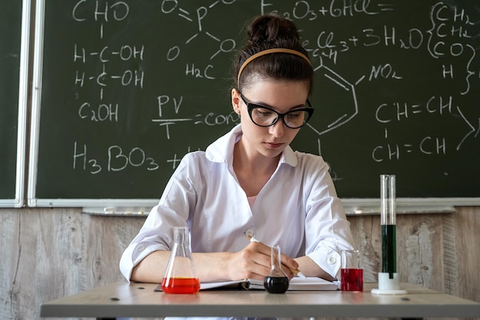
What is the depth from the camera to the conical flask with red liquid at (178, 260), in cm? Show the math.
Opposite edges: (180, 226), (180, 293)
Actual size parallel to the image plane ≈ 14.6 cm
Size in pixels = 293 − 226 = 67 px
Focal length ≈ 600 px
Distance from the camera = focal length × actual size / size in pixels = 600 × 14.6 / 67 = 130.7 cm
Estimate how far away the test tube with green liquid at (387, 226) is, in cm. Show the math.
Opposite edges: (388, 174), (389, 277)
Actual size parallel to the image plane ≈ 23.7 cm
Size in pixels = √((389 − 388)² + (277 − 174)²) = 103 px
Distance from the camera = focal length × actual size / size in pixels = 600 × 23.7 / 103 = 138.1 cm
